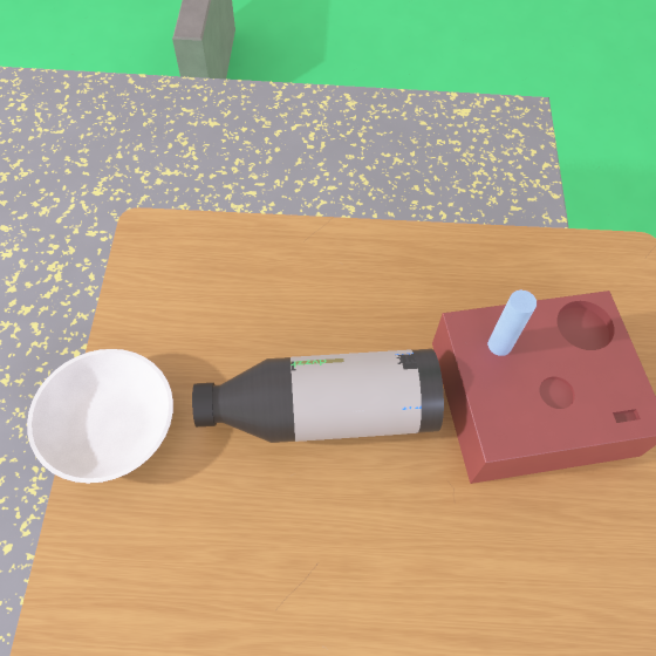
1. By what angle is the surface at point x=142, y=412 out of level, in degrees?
Around 5 degrees
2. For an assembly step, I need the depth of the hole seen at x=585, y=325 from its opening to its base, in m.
Around 0.01 metres
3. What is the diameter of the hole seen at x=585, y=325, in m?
Around 0.04 metres
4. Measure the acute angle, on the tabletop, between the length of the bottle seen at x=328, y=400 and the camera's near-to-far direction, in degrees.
Around 83 degrees
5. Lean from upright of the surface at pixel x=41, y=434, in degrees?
Around 38 degrees
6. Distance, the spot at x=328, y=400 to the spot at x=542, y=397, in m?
Around 0.15 metres
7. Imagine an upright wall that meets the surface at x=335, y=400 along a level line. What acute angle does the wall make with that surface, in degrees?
Around 62 degrees
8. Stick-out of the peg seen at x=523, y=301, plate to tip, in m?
Around 0.06 metres
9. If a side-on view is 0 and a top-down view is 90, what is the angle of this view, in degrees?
Around 61 degrees
